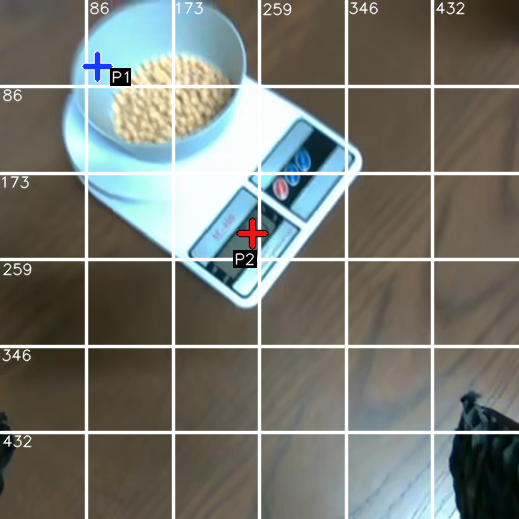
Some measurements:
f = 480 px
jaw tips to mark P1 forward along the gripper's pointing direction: 11.9 in
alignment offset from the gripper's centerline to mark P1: left 3.9 in, up 2.0 in
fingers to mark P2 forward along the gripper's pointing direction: 10.1 in
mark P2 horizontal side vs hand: right
